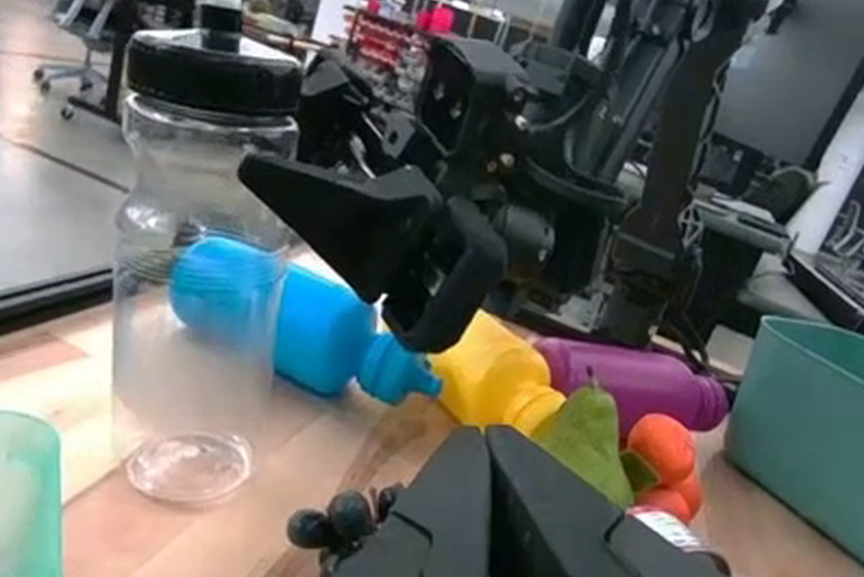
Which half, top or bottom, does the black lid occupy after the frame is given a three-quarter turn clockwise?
bottom
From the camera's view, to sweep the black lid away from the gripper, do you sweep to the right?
no
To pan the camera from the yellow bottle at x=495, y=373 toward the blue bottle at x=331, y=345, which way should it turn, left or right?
left
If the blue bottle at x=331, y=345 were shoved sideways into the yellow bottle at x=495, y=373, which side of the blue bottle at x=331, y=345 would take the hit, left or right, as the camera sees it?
right
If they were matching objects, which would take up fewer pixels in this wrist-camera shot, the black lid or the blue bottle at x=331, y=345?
the blue bottle
